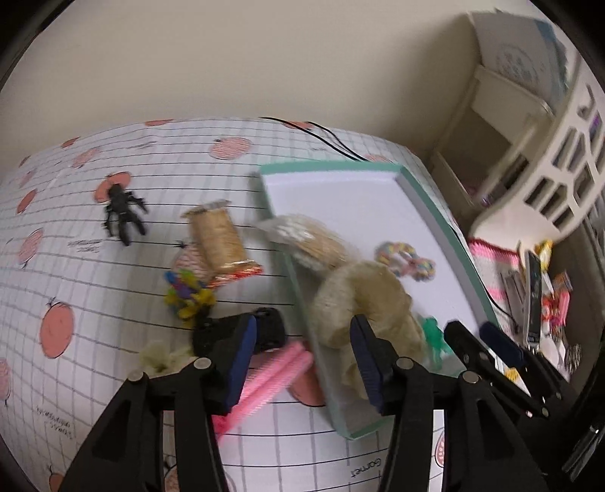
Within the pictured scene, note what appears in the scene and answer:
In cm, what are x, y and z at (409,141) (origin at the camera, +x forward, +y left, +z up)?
(47.0, -26.4, 29.1)

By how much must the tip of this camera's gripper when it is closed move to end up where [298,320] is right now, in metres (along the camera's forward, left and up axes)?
(0.071, 0.002, -0.018)

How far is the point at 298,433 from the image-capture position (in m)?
0.149

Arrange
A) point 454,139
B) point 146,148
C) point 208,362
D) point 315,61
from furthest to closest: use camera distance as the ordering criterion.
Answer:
1. point 454,139
2. point 315,61
3. point 146,148
4. point 208,362

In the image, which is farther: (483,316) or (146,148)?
(146,148)

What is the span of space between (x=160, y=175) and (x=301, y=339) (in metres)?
0.285

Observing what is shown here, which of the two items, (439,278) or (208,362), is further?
(439,278)

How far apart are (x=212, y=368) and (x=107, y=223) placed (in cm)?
23.9

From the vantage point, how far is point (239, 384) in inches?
3.05

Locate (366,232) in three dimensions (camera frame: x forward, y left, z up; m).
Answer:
(0.269, -0.078, 0.033)

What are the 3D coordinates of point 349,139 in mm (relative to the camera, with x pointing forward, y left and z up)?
(401, -94, 236)

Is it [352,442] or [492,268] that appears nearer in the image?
[352,442]

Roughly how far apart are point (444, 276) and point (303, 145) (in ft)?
0.972

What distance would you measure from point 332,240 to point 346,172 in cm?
16.6

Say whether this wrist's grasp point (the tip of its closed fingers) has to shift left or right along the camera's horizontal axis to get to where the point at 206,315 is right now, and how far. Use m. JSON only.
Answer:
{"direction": "left", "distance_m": 0.074}

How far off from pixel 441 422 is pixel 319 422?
13.4 centimetres

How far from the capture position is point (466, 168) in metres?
0.494

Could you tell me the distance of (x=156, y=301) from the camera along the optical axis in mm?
183

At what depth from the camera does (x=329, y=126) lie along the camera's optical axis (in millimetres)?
448

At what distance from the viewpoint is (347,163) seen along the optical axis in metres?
0.297

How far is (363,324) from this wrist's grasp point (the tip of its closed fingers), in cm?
4.2

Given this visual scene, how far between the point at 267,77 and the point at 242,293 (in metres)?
0.411

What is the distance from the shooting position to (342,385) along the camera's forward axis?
174 millimetres

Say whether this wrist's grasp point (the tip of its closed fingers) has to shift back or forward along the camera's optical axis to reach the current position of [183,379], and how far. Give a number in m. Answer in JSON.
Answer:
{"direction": "back", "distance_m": 0.066}

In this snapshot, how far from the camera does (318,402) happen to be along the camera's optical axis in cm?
16.6

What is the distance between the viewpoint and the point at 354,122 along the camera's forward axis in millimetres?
438

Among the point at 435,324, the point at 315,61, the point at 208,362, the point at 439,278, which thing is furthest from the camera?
the point at 315,61
